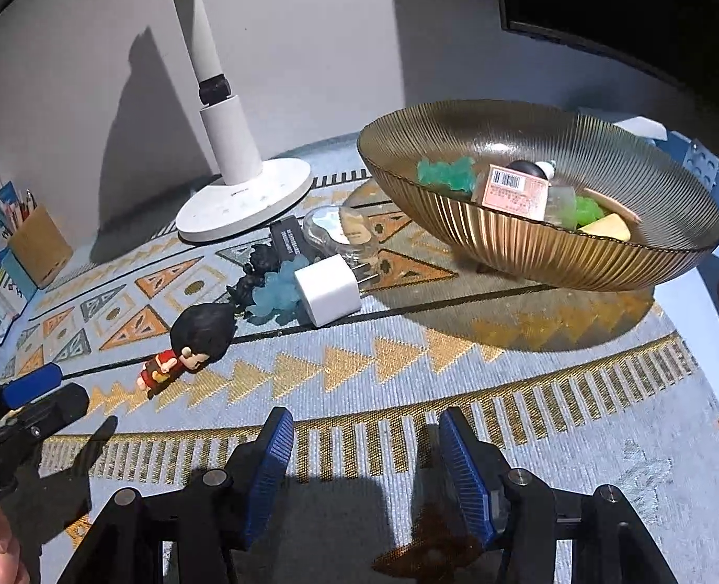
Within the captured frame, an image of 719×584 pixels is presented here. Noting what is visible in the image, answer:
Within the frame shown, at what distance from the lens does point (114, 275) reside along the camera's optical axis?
28.8 cm

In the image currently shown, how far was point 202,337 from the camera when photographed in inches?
6.15

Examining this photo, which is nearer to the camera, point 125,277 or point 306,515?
point 306,515

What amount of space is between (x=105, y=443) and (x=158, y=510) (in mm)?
137

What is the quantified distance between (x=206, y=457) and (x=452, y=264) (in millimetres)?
180

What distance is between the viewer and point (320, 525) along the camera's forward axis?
0.332 ft

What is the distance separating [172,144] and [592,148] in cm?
49.9

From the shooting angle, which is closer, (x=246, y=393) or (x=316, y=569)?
(x=316, y=569)

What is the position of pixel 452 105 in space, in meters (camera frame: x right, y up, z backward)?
(0.088, 0.185, -0.268)

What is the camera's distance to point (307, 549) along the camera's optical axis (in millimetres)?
94

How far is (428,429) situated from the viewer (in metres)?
0.125

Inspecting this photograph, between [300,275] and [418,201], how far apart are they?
0.073 meters

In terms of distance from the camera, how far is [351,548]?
93 millimetres

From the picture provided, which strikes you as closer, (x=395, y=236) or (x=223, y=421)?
(x=223, y=421)

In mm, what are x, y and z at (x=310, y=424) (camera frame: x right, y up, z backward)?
(-22, -60, -135)

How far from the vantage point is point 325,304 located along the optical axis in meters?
0.165

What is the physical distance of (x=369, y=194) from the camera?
0.286m

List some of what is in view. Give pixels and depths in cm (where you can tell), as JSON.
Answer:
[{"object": "pink box", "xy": [514, 191], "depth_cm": 17.3}, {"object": "ribbed amber glass bowl", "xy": [542, 243]}, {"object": "clear case", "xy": [338, 225]}, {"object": "black toy", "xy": [254, 270], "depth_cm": 19.8}, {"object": "white charger plug", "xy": [328, 289], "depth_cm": 16.3}, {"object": "pale blue toy", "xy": [276, 295], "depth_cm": 17.8}]
